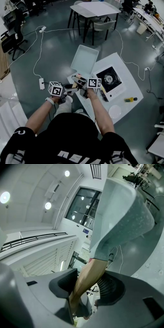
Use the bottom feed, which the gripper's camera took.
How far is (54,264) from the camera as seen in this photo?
3188mm

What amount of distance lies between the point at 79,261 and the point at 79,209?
5.353 metres

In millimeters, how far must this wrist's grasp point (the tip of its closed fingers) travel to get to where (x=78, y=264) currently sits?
5791

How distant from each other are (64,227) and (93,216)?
9.215 ft

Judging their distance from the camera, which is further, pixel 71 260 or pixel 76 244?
pixel 71 260

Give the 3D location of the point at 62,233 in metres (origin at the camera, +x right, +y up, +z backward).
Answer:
(-1.666, 1.035, -4.084)

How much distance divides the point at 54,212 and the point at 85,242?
175.33 inches

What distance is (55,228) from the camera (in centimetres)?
449.5

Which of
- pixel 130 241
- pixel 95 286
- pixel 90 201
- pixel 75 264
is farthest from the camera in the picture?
pixel 75 264

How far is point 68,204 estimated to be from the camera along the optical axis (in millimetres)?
3672

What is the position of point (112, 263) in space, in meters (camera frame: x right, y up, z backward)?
(1.125, -0.659, -1.541)

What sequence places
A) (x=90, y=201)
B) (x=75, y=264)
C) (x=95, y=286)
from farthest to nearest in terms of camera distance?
(x=75, y=264)
(x=90, y=201)
(x=95, y=286)

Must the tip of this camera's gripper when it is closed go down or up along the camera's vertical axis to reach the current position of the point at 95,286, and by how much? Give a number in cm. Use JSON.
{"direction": "down", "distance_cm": 218.3}

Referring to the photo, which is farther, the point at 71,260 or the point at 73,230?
the point at 71,260

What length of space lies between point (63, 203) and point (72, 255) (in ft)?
17.435

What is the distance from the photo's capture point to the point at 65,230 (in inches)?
179.05

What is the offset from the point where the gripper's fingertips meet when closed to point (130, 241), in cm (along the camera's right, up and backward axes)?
(149.4, 19.0, -99.0)

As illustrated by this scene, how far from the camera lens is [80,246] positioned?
14.865 ft

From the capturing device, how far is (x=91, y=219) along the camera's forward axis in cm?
373.6

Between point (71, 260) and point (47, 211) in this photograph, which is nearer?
point (47, 211)

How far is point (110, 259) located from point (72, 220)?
4552 mm

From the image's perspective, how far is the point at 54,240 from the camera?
2258 mm

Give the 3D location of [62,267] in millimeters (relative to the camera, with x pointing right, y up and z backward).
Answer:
(-1755, -1827, -3924)

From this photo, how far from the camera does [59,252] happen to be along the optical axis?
2840 millimetres

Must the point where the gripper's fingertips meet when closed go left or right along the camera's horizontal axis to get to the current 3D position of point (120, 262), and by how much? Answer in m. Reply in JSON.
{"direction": "right", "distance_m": 1.135}

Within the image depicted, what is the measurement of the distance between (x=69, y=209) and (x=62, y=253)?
4.211 metres

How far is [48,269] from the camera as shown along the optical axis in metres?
2.666
